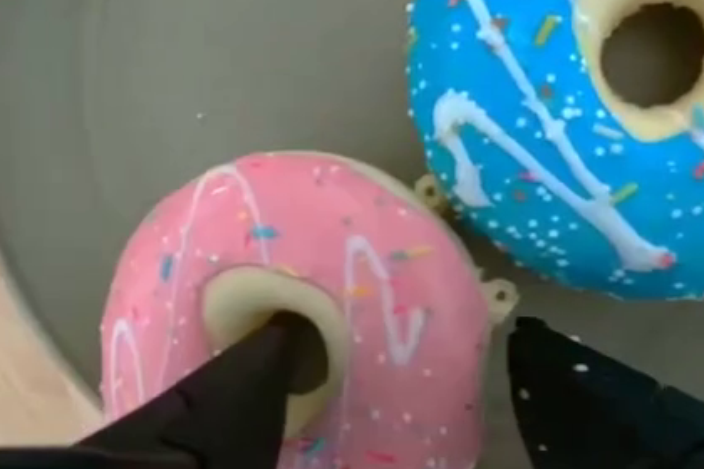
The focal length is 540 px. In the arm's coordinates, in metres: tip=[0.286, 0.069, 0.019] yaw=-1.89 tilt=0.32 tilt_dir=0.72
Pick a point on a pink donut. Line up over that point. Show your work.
Pink donut: pixel (386, 386)
Going straight down, the gripper lands at: (399, 338)
Offset right in the picture ≈ 0.001 m
Offset up in the picture ≈ -0.002 m
Picture right, in the arm's axes = (cos(yaw), sin(yaw)) = (cos(-1.89), sin(-1.89)) = (-0.314, -0.949)
Picture up, in the arm's axes = (-sin(yaw), cos(yaw)) = (0.949, -0.314)
Move = offset right × picture right + offset up × picture up = 0.001 × (-0.314, -0.949) + (-0.002) × (0.949, -0.314) = (-0.002, 0.000) m
Target = tip + move = (0.286, 0.069) + (-0.002, 0.000) = (0.284, 0.069) m
Distance to move = √((-0.002)² + 0.000²) = 0.002 m
Already lined up (within 0.02 m)? 0.002 < 0.02, so yes
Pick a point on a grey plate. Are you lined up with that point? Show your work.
Grey plate: pixel (126, 92)
Going straight down, the gripper lands at: (399, 338)
Offset right in the picture ≈ -0.076 m
Offset up in the picture ≈ 0.051 m
Picture right, in the arm's axes = (cos(yaw), sin(yaw)) = (cos(-1.89), sin(-1.89)) = (-0.314, -0.949)
Picture up, in the arm's axes = (-sin(yaw), cos(yaw)) = (0.949, -0.314)
Move = offset right × picture right + offset up × picture up = -0.076 × (-0.314, -0.949) + 0.051 × (0.949, -0.314) = (0.072, 0.056) m
Target = tip + move = (0.286, 0.069) + (0.072, 0.056) = (0.358, 0.125) m
Distance to move = √(0.072² + 0.056²) = 0.091 m
Lined up (within 0.02 m)? 0.091 ≥ 0.02, so no
